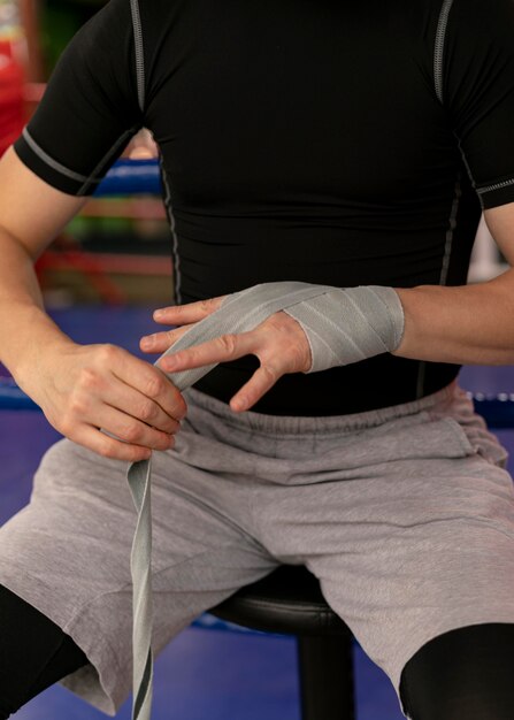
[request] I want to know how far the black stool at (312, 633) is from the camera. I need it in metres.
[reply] 1.749 metres
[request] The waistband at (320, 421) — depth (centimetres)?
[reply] 185.2 centimetres
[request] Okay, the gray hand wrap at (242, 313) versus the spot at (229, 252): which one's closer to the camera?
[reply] the gray hand wrap at (242, 313)
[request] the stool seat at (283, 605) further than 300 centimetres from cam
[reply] no
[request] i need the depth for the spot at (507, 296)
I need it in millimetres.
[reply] 1767 millimetres
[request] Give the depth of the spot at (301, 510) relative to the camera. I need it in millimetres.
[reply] 1788 millimetres
